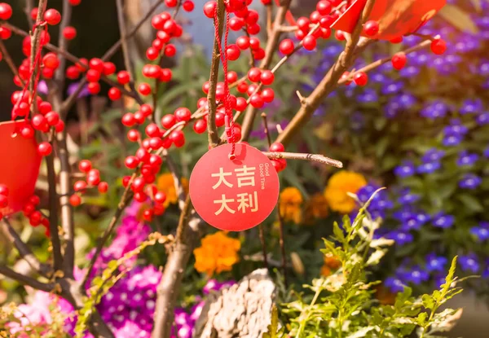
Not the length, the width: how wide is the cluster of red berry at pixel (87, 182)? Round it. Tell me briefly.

Maybe 2 centimetres.

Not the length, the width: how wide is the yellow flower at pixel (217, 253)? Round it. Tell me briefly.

The yellow flower at pixel (217, 253): about 5 centimetres.

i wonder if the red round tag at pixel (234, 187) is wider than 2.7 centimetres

Yes

